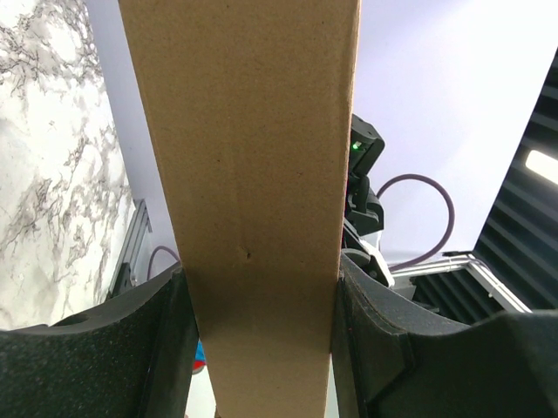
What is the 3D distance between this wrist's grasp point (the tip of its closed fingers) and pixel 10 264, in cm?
26.6

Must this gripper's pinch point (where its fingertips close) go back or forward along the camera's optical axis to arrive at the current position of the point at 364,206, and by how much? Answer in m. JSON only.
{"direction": "forward", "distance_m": 0.275}

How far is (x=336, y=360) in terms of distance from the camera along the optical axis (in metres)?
0.121

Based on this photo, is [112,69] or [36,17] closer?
[36,17]

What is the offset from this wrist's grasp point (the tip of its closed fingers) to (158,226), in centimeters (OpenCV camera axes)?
(-29.1, 1.3, 67.1)

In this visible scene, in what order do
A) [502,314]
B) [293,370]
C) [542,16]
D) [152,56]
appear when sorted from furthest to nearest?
1. [542,16]
2. [293,370]
3. [152,56]
4. [502,314]

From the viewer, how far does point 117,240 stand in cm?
58.9

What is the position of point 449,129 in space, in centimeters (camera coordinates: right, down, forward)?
(40.1, -20.3, 81.5)

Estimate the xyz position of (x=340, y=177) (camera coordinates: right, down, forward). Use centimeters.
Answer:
(1.5, -0.9, 8.8)

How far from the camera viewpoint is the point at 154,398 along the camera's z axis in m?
0.085

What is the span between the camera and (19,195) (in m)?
0.311

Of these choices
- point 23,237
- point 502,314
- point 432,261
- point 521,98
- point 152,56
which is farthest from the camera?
point 432,261

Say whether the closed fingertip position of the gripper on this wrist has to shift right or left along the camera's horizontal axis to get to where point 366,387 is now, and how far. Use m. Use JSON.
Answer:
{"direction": "right", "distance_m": 0.027}

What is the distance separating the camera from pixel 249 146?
8.4 centimetres

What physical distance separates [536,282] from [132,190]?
2.277m

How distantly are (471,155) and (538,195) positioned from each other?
148.6 cm

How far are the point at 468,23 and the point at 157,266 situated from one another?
892 mm

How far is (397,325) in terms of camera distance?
0.067m

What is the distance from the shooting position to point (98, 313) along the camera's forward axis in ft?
0.257

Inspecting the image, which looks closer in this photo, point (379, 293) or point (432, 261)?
point (379, 293)

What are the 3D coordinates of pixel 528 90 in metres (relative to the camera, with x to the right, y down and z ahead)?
(0.584, -0.293, 0.800)

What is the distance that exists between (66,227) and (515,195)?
2.392 m

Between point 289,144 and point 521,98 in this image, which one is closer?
point 289,144

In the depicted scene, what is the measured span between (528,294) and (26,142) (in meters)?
2.523

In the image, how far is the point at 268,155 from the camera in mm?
85

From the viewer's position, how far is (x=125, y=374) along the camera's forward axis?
69 mm

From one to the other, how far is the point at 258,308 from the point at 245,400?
0.060 m
